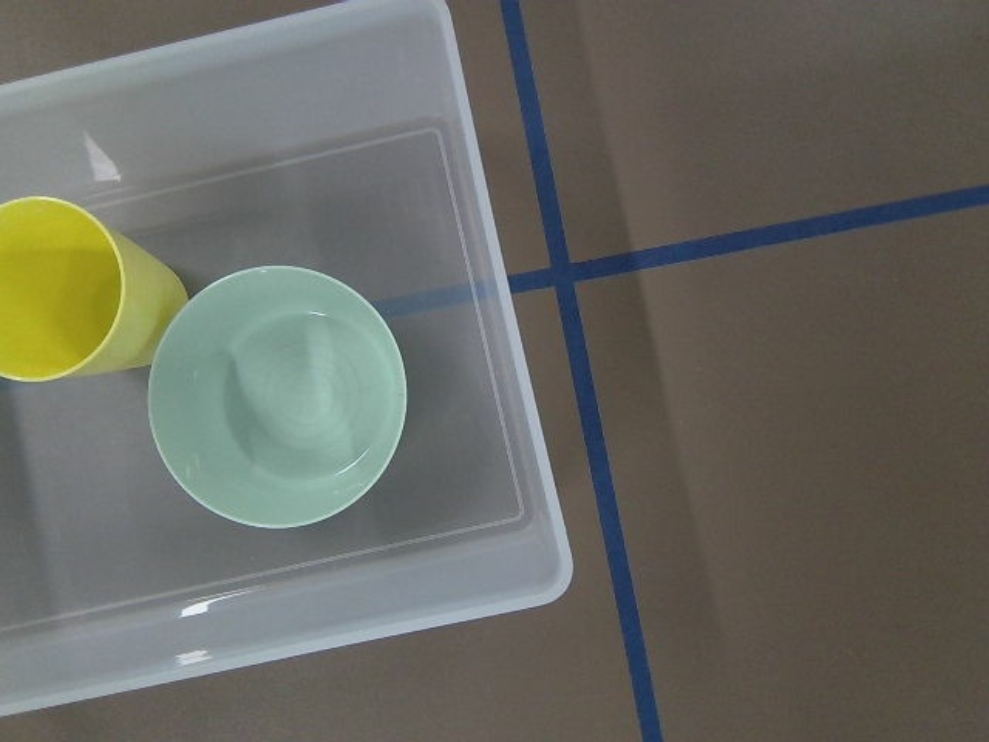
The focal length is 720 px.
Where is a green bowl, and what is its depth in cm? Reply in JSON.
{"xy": [275, 393], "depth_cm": 37.1}
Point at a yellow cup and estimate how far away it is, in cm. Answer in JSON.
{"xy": [87, 302], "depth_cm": 36.3}
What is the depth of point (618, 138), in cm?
37.2
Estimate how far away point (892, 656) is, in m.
0.36
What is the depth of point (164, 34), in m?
0.38
